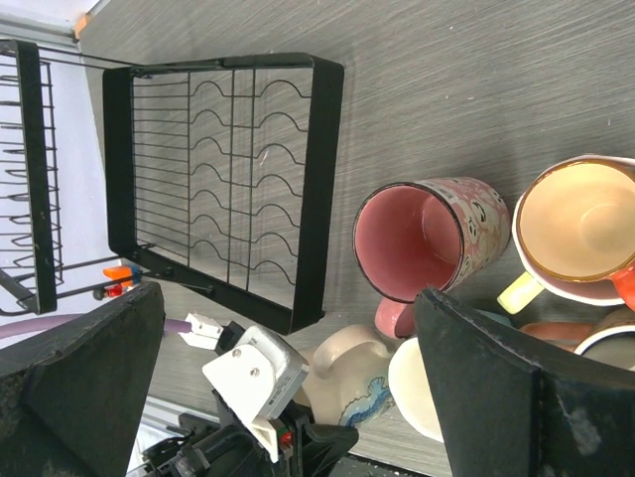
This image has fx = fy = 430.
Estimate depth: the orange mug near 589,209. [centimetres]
Approximately 25 cm.
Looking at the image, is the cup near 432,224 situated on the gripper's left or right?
right
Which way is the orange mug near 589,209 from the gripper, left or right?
Easy: right.
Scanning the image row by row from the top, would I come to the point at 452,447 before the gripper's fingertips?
No.
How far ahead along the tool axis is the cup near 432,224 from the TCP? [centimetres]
Roughly 19 cm.
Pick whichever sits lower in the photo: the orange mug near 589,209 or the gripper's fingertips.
The gripper's fingertips are lower in the photo.
